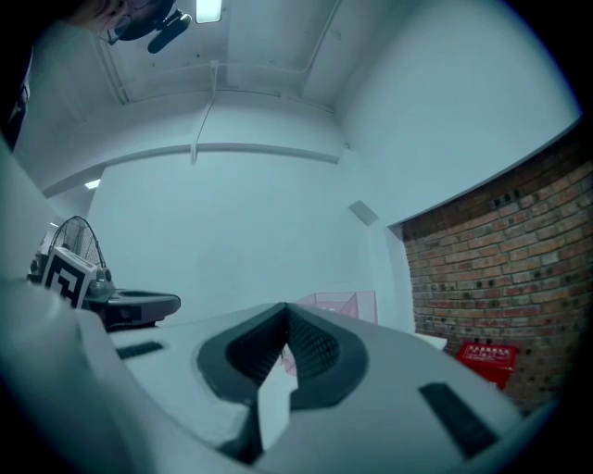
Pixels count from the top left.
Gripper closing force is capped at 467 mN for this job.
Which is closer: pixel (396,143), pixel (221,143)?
Comparing how far pixel (396,143) and pixel (221,143) are from the camera, the nearer is pixel (396,143).
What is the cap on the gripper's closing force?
467 mN
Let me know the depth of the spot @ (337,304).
The spot @ (337,304) sits 632 millimeters from the camera.
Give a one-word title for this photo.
Gripper
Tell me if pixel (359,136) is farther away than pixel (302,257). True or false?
True
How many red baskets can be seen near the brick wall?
One red basket
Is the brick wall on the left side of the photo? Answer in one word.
No
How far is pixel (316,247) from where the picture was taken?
The range from the camera to pixel (316,247) is 907 millimeters.
